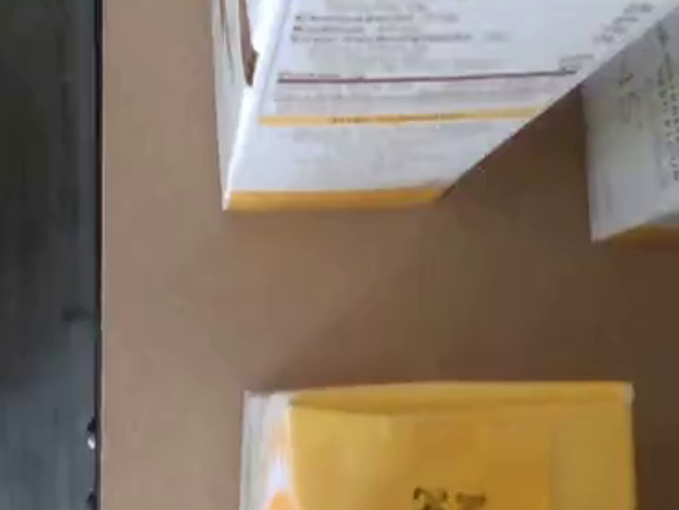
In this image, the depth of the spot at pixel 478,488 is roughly 5.4 inches.
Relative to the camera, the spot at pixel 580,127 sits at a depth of 11.3 inches.
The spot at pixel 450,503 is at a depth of 5.3 inches.
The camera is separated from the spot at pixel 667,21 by 9.3 inches.
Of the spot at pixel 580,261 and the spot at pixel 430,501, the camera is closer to the spot at pixel 430,501.
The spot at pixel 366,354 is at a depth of 10.7 inches.
